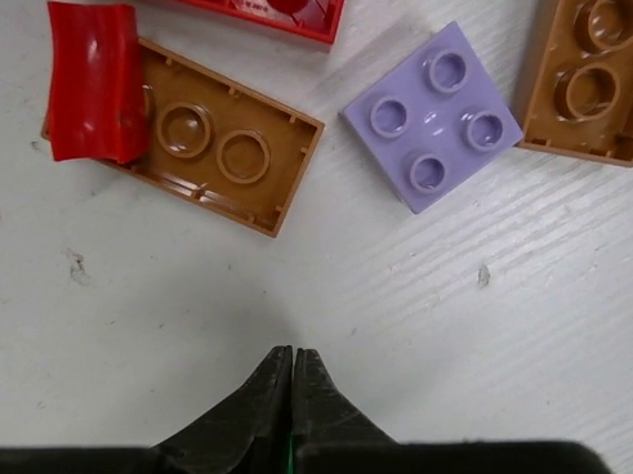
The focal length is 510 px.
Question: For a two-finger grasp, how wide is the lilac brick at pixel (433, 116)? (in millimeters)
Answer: 32

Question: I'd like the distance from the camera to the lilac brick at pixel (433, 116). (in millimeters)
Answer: 117

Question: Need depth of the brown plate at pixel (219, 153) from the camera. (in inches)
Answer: 4.9

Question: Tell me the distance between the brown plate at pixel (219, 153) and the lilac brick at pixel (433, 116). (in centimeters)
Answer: 5.2

